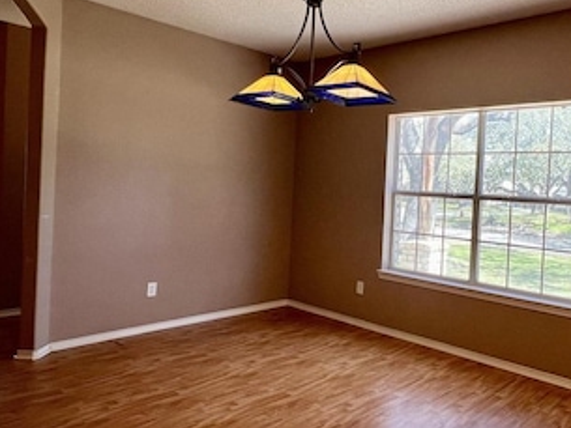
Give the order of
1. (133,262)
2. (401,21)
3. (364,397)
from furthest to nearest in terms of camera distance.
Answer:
(133,262)
(401,21)
(364,397)

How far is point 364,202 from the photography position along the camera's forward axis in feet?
15.5

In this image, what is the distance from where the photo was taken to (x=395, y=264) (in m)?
4.54

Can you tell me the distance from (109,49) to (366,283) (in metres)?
3.03

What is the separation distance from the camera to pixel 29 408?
3.19m

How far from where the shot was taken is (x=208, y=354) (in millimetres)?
4061

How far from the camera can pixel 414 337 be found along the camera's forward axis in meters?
4.25

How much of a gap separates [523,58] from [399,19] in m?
1.04

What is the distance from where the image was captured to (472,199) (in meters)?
3.84

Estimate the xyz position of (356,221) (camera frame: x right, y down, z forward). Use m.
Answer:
(0.76, 0.07, 4.80)

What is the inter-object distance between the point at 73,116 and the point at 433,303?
3289 millimetres

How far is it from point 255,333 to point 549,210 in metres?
2.78

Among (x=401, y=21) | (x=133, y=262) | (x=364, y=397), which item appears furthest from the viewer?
(x=133, y=262)

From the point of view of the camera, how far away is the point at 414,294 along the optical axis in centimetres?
424

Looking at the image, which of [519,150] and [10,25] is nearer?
[519,150]

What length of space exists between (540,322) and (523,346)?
25cm

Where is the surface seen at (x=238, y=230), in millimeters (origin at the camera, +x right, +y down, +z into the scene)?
(-415, 166, 5188)

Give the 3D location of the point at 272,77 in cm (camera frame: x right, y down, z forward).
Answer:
(-4, -71, 253)

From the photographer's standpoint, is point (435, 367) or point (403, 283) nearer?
point (435, 367)

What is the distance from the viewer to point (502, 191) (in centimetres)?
364

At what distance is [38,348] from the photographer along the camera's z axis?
4.05 meters

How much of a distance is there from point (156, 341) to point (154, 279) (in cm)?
57

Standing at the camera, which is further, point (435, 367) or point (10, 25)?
point (10, 25)
